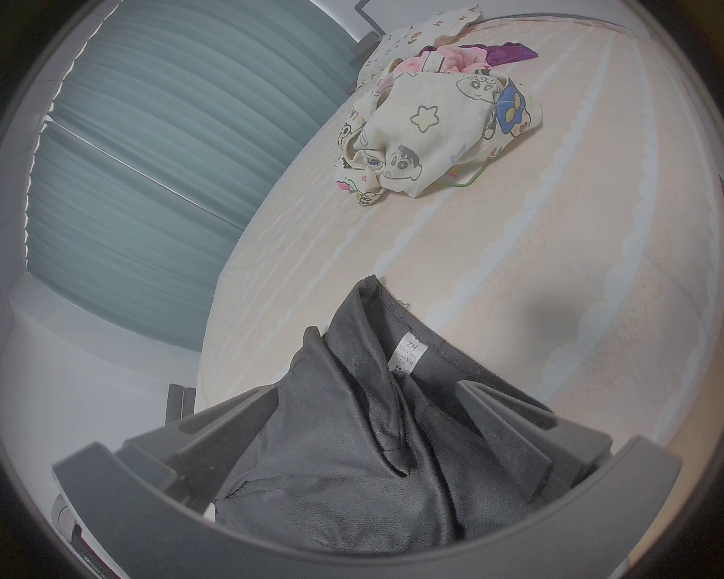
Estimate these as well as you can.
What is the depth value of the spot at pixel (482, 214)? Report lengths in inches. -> 5.2
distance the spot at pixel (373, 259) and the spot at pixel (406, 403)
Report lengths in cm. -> 13.3
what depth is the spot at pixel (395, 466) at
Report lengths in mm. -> 88
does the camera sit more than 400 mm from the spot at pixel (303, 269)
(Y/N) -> N
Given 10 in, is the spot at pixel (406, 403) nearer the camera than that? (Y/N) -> Y
